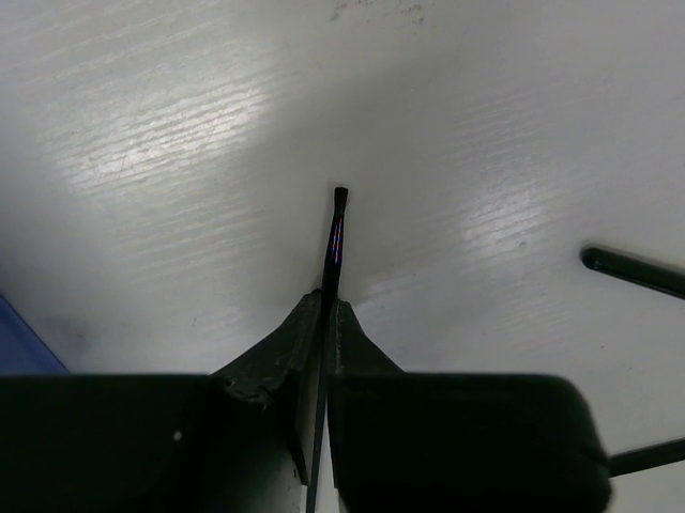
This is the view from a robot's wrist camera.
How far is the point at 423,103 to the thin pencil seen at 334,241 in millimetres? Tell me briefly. It's about 51 mm.
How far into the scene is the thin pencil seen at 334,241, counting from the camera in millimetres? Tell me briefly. The thin pencil seen at 334,241 sits about 142 mm away.
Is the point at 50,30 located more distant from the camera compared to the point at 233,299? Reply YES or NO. NO
